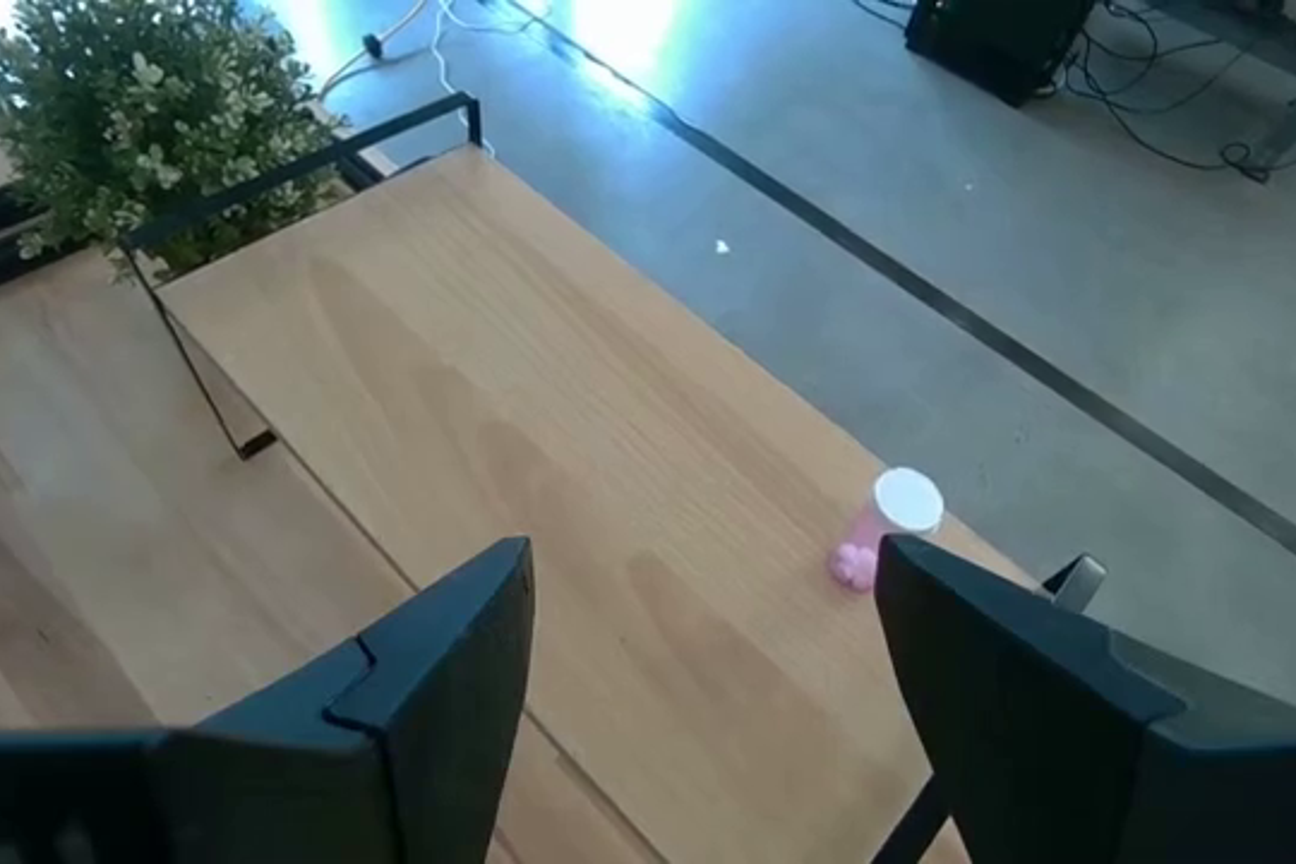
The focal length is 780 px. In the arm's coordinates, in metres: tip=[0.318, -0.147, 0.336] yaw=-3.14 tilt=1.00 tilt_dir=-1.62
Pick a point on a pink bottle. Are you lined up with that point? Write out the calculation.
Pink bottle: pixel (903, 507)
Where the gripper would land if it went straight down: (625, 830)
Error right in the picture: about 0.096 m
Error up in the picture: about 0.099 m
Picture right, in the arm's axes = (cos(yaw), sin(yaw)) = (cos(-3.14), sin(-3.14)) = (-1.000, -0.002)
Picture up, in the arm's axes = (-sin(yaw), cos(yaw)) = (0.002, -1.000)
Move = error right * picture right + error up * picture up = 0.096 * (-1.000, -0.002) + 0.099 * (0.002, -1.000) = (-0.096, -0.099) m
New position = tip + move = (0.318, -0.147) + (-0.096, -0.099) = (0.222, -0.246) m
Length of the move = sqrt((-0.096)^2 + (-0.099)^2) = 0.138 m
Lined up (within 0.02 m)? 0.138 >= 0.02, so no
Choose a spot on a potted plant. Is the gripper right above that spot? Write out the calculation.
Potted plant: pixel (145, 104)
Where the gripper would land if it went straight down: (625, 830)
Error right in the picture: about -0.262 m
Error up in the picture: about 0.327 m
Picture right, in the arm's axes = (cos(yaw), sin(yaw)) = (cos(-3.14), sin(-3.14)) = (-1.000, -0.002)
Picture up, in the arm's axes = (-sin(yaw), cos(yaw)) = (0.002, -1.000)
Move = error right * picture right + error up * picture up = -0.262 * (-1.000, -0.002) + 0.327 * (0.002, -1.000) = (0.263, -0.326) m
New position = tip + move = (0.318, -0.147) + (0.263, -0.326) = (0.581, -0.473) m
Length of the move = sqrt(0.263^2 + (-0.326)^2) = 0.419 m
Lined up (within 0.02 m)? 0.419 >= 0.02, so no
